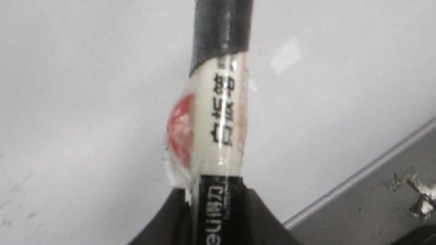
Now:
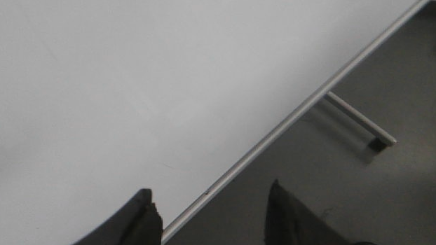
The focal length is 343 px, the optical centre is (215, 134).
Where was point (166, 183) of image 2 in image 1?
[284, 186]
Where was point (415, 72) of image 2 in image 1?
out of view
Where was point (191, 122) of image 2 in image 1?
[322, 127]
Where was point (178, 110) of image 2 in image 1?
[310, 116]
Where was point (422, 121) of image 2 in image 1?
out of view
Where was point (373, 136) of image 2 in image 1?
out of view
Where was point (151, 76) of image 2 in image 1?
[287, 83]
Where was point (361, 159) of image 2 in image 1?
out of view
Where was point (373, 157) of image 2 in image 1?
out of view
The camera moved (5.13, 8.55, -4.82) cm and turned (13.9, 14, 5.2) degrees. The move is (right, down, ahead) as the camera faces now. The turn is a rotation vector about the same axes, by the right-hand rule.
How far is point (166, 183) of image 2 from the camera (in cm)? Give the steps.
Match in image 1: (284, 186)
Lens distortion: small
With the camera's turn undone = (284, 186) rotated by (-13.9, -14, -5.2) degrees = (209, 271)
Parallax in y = 271 - 183 = 88 px
Pixels from centre = 271 - 134 = 137 px
Depth = (focal length · move down - pixels from centre · move ahead) / parallax = (343 · 8.55 - 137 · (-4.82)) / 88 = (2932.65 - (-660.34)) / 88 = 3592.99 / 88 = 40.8 cm
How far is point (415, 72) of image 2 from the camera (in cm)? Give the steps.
Match in image 1: out of view, so can't triangulate
Depth ≈ 135.0 cm
